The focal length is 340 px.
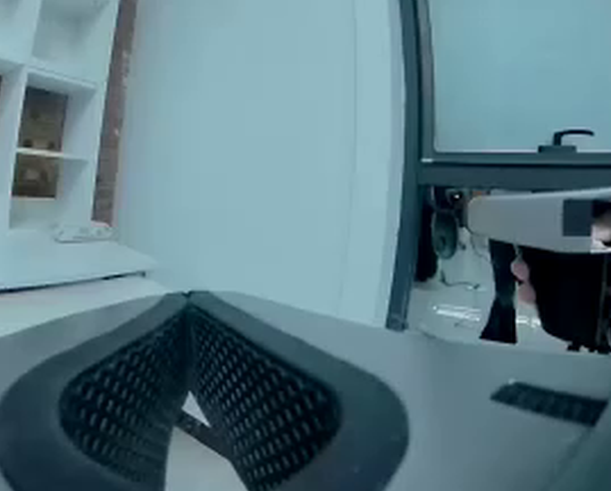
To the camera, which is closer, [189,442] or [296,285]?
[296,285]

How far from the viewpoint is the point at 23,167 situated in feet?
3.03

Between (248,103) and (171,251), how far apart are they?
2.017ft

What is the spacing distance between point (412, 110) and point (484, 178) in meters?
0.30

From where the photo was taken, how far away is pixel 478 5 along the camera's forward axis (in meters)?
1.04

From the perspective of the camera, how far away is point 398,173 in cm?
103.9

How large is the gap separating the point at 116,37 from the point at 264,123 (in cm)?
84.9

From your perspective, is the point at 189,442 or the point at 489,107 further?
the point at 189,442

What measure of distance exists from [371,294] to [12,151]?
40.92 inches

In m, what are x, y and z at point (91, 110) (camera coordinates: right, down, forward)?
(-0.673, -0.413, 0.892)

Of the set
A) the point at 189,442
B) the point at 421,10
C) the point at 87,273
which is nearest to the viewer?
the point at 87,273

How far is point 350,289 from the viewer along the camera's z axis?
3.190 ft

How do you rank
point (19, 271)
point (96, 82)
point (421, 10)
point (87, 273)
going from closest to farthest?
1. point (19, 271)
2. point (87, 273)
3. point (96, 82)
4. point (421, 10)

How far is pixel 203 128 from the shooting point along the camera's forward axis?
1117mm

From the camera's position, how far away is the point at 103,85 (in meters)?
0.88

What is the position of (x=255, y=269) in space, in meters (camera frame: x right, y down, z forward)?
(-0.151, 0.077, 1.101)

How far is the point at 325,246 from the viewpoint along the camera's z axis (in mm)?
1009

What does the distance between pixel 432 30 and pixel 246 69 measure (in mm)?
693

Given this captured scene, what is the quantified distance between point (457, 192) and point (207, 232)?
84.5cm

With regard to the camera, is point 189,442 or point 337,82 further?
point 189,442

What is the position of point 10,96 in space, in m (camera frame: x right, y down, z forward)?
(-0.826, -0.384, 0.663)

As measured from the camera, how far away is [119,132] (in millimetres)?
1280

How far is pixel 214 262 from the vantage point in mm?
1158
